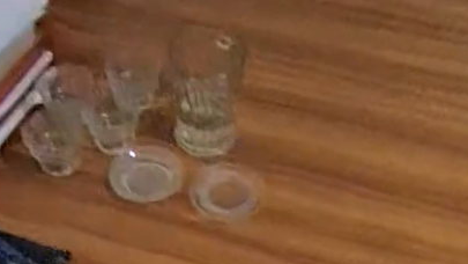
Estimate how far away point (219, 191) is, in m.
1.13
